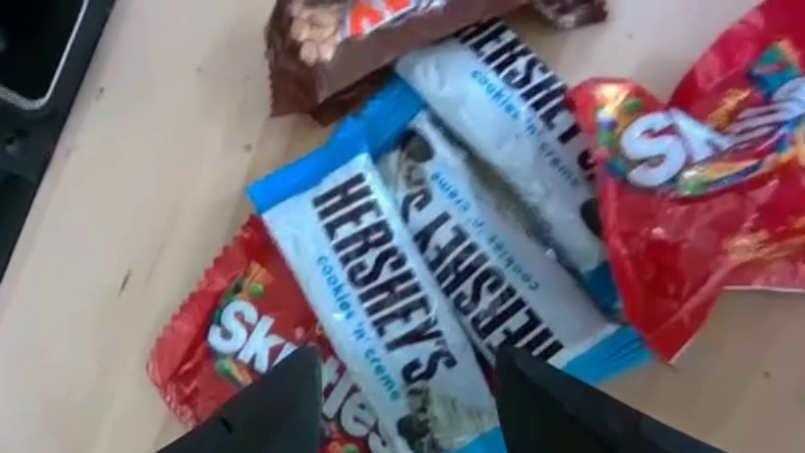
- Judged from the camera's view, is the sentence 'the larger red pack at column 243, row 321 is not on the gripper's left' true or false?
1) true
2) false
- 2
- If rows were numbered upward starting from the bottom edge, which of the dark brown candy bar at column 337, row 39 or the larger red pack at column 243, row 321 would be in a lower-numbered row?
1) the dark brown candy bar
2) the larger red pack
- 2
